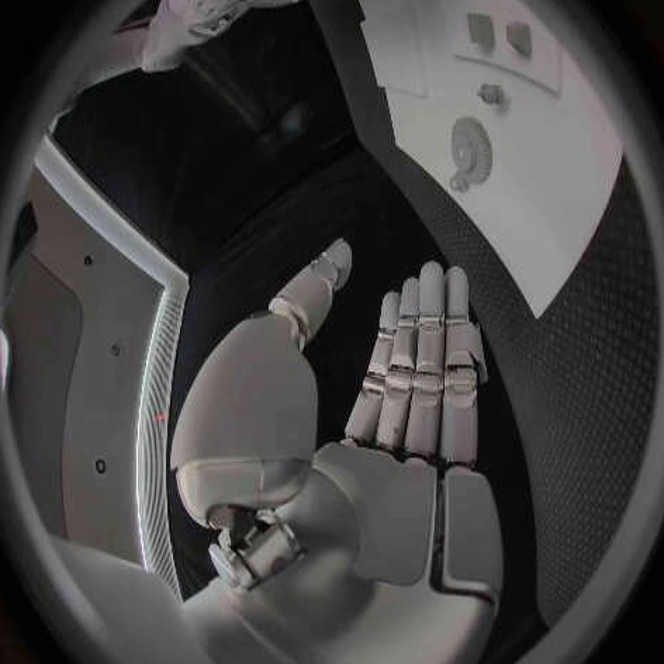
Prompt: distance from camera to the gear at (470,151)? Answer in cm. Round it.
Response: 12 cm

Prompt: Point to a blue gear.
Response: I don't see any blue gear in this image.

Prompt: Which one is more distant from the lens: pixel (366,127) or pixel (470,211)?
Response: pixel (366,127)

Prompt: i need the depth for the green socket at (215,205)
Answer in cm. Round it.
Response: I don't see the green socket anywhere in the frame.

